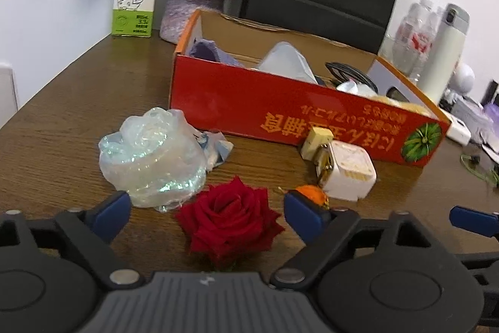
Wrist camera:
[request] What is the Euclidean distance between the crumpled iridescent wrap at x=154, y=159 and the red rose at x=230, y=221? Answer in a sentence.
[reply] Going straight from the crumpled iridescent wrap to the red rose covers 5.5 centimeters.
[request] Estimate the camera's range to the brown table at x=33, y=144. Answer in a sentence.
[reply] From where the picture was taken, the brown table is about 21.4 centimeters away.
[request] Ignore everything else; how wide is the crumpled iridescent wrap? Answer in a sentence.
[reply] The span of the crumpled iridescent wrap from edge to edge is 5.9 centimeters.
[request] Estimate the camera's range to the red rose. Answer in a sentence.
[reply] The camera sees the red rose at a depth of 15.1 centimeters.
